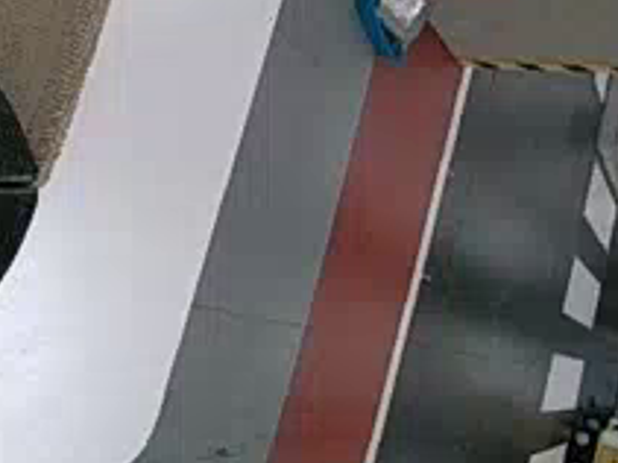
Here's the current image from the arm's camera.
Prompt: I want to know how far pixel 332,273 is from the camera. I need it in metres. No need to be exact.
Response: 2.34

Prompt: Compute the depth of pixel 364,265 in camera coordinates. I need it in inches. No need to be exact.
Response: 101

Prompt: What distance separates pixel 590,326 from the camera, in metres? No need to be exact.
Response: 7.61

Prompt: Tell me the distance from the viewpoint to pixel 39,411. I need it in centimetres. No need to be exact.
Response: 38

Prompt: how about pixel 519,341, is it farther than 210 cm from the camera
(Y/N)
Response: Y.

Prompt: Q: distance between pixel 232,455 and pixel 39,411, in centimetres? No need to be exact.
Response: 175

